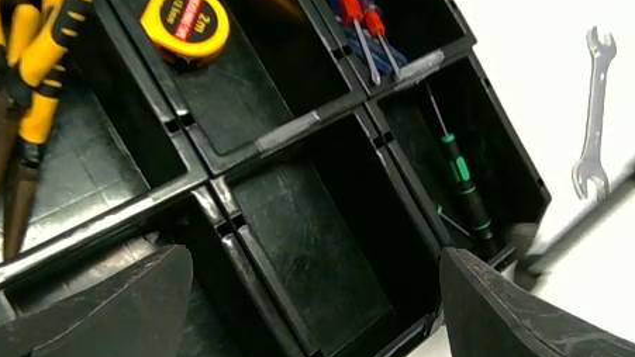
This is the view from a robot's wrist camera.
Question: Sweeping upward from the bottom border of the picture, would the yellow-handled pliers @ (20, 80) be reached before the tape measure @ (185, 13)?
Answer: yes

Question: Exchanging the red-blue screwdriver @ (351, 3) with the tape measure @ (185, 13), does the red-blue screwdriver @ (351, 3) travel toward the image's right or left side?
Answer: left

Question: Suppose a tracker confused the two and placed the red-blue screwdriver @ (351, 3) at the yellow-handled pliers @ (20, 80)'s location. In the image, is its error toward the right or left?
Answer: left

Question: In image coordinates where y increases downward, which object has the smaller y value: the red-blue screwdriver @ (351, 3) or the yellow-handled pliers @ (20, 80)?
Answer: the red-blue screwdriver

